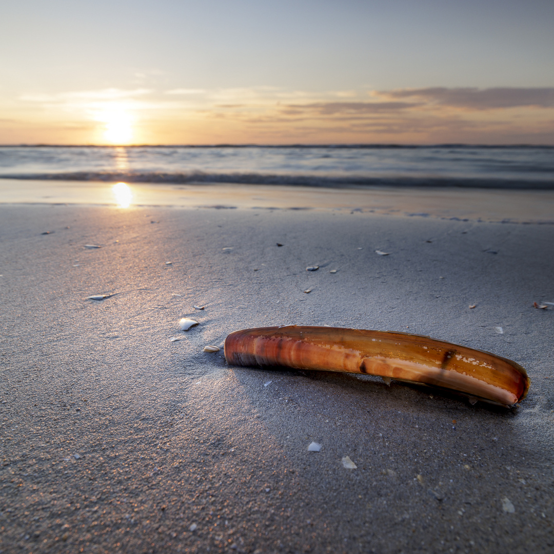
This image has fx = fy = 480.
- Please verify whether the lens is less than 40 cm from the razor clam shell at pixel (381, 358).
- yes
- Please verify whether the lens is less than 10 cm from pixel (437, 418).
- no
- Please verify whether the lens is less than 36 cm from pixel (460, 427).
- yes
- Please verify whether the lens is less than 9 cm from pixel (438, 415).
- no
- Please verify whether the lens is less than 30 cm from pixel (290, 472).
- yes
